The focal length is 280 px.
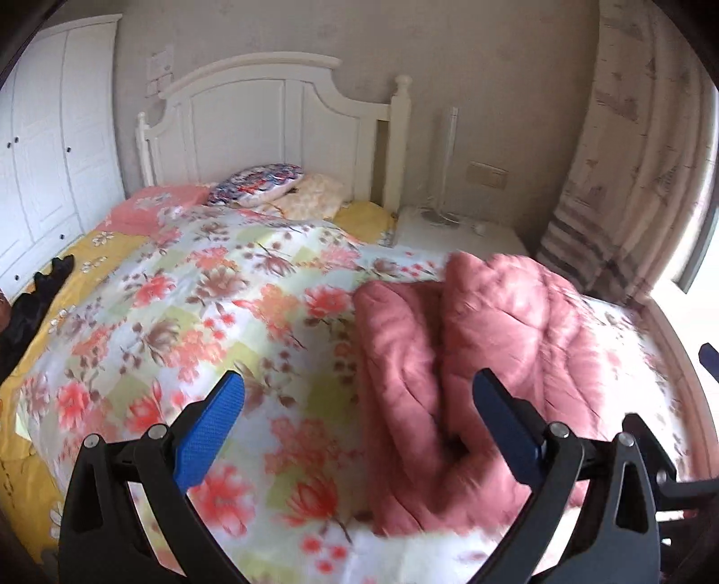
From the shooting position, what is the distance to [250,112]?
101.4cm

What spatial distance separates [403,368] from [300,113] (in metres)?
1.18

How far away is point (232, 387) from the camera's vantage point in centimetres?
9.8

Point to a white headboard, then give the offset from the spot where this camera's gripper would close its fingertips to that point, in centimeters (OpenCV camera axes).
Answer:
(269,121), offset (-39.8, -82.5, 90.4)

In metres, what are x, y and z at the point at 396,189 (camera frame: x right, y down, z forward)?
(0.163, -0.454, 1.118)

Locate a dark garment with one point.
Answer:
(36, 301)

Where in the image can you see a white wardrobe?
(45, 157)

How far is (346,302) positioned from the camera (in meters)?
0.44

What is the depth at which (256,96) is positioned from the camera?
0.96 m

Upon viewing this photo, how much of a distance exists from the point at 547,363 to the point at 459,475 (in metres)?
0.15

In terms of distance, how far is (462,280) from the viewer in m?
0.27

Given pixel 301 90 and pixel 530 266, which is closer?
pixel 530 266

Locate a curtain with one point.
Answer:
(629, 179)

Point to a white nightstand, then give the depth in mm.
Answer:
(458, 229), 1036 mm

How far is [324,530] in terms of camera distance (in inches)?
7.52

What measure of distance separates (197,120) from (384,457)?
1.60 meters

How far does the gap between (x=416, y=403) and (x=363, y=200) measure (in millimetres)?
1089

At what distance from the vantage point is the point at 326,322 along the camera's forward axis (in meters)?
0.40

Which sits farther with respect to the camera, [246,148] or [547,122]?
[246,148]

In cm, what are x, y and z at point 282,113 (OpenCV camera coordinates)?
(-33.3, -80.4, 100.4)

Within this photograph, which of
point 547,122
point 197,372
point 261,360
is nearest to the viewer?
point 197,372

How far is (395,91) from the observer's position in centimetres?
88.7

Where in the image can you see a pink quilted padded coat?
(485, 359)
